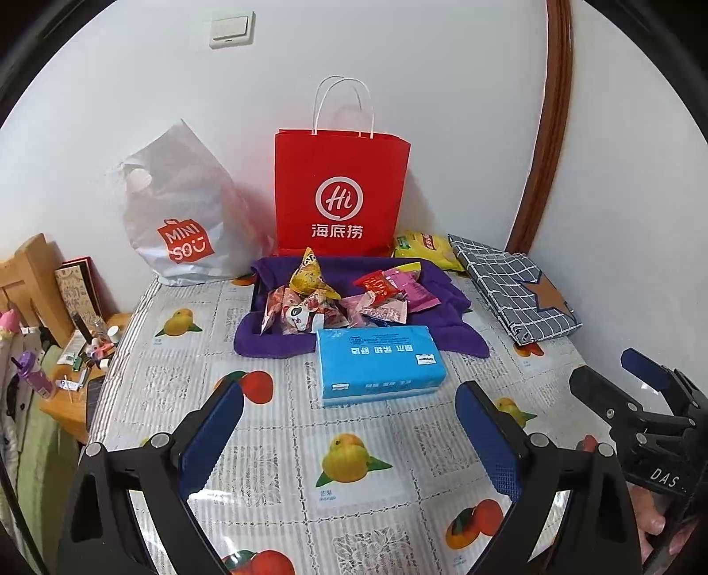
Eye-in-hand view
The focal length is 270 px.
(1) For the log: distance between the purple towel @ x=448, y=309 and the red paper bag @ x=340, y=189, in cm?
Solution: 27.7
(2) What's the range from the camera to the purple towel @ x=448, y=309, in cm?
Solution: 43.9
(3) Say the depth of the red paper bag @ x=340, y=189. I need it in cm.
Solution: 44.3
(4) i need the depth for the surface at x=261, y=500
I need it in cm.
Solution: 22.1
(5) Which is farther away in this picture, the surface at x=512, y=128 or the blue tissue pack @ x=378, y=363?
Solution: surface at x=512, y=128
(6) Give the depth of the surface at x=367, y=396 relative to the camera. I need it in cm.
Solution: 31.9
